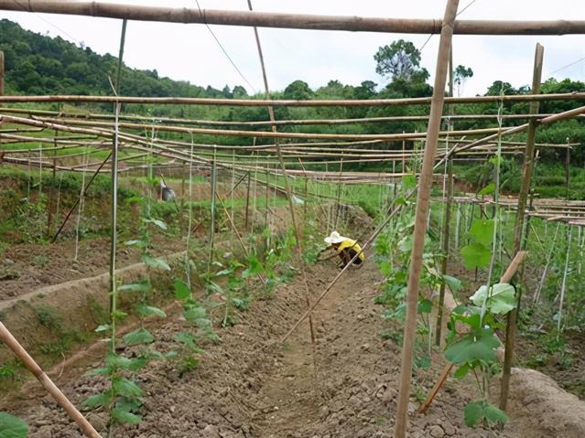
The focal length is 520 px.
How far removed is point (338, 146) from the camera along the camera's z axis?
333 inches

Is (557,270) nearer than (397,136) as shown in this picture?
No

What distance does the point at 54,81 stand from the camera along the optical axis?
9.59 m

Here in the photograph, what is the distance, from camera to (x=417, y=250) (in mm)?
2122

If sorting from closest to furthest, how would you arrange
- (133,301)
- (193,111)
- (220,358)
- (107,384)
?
(107,384) → (220,358) → (133,301) → (193,111)

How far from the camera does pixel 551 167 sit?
62.2 ft

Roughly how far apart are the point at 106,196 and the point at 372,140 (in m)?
9.29

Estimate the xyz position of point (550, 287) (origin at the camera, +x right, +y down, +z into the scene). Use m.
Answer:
(4.11, 1.09, 8.28)

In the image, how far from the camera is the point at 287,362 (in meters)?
6.12

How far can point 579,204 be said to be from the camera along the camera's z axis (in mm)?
9130

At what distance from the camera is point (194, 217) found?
1390cm

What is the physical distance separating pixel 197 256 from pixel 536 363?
615 cm

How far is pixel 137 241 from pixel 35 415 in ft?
4.81

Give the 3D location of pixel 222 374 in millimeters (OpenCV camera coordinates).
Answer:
(-650, 1435, 4792)

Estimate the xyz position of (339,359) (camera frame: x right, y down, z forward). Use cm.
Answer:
(50, 151, 556)

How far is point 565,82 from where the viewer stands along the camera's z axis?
9.96m

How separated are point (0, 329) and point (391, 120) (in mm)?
3518

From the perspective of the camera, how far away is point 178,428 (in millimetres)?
3626

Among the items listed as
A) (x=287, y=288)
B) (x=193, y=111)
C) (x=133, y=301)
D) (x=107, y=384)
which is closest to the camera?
(x=107, y=384)

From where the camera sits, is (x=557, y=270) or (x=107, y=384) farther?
(x=557, y=270)

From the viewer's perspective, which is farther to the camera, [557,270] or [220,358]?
[557,270]

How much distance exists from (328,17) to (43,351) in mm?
4718

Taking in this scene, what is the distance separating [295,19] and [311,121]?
1843 mm
